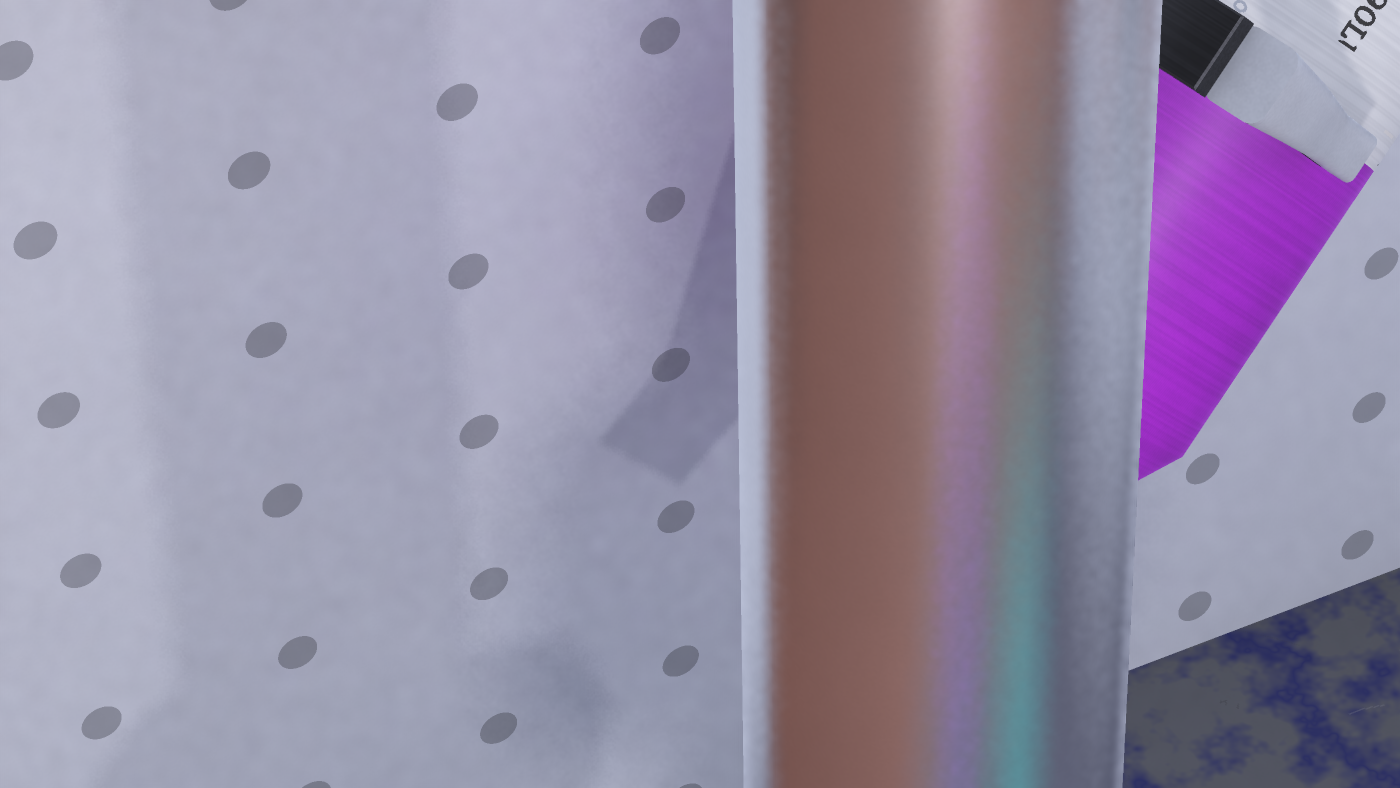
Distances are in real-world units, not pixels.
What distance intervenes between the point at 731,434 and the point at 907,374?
0.498 metres

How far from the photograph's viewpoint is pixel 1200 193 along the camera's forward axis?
3.931ft

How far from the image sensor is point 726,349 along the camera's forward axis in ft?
4.406

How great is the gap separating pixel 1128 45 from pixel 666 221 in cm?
47.4

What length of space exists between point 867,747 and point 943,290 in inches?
4.10

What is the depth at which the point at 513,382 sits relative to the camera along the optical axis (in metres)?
1.316

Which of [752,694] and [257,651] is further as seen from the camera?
[257,651]

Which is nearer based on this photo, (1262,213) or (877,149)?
(877,149)

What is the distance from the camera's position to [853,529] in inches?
35.08

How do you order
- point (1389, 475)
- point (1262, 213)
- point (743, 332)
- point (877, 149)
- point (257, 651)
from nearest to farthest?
point (877, 149) → point (743, 332) → point (1262, 213) → point (257, 651) → point (1389, 475)

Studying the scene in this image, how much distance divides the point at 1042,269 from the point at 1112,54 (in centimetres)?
3.9

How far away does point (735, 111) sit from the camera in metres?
0.865

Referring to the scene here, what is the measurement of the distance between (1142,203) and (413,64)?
0.397 metres

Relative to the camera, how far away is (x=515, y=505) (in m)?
1.343

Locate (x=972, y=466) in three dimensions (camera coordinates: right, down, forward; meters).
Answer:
(0.044, 0.012, 0.878)

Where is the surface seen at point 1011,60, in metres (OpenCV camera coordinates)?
(0.047, -0.050, 0.824)

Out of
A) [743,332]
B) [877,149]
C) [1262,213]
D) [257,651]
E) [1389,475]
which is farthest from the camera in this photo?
[1389,475]

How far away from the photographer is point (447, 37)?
1237 mm

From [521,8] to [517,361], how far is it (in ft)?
0.348

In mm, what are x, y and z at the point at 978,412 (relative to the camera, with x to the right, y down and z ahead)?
(44, 3, 870)

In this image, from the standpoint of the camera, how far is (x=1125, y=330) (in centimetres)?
88.0

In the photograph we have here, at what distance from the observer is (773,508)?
2.961 feet

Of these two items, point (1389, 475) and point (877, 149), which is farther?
point (1389, 475)
